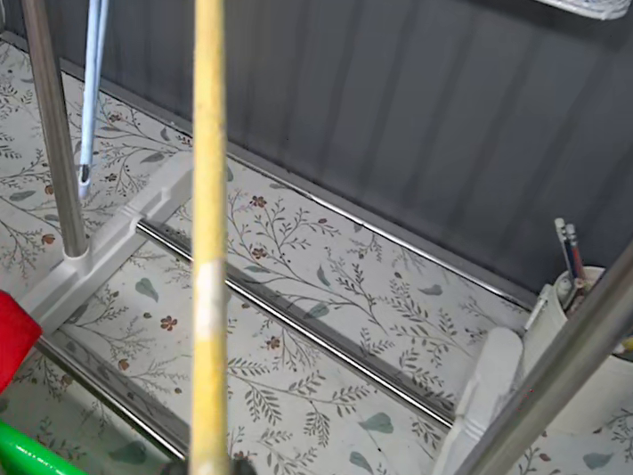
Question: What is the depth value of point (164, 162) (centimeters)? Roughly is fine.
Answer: I'd estimate 75 centimeters.

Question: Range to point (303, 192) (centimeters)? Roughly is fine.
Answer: It's about 77 centimeters away.

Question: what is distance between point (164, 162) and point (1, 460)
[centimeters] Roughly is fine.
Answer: Around 41 centimeters.

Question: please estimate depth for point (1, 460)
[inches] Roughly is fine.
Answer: I'd estimate 16 inches.

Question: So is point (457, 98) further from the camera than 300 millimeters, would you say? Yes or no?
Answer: yes

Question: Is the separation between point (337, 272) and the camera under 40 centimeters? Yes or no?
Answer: no

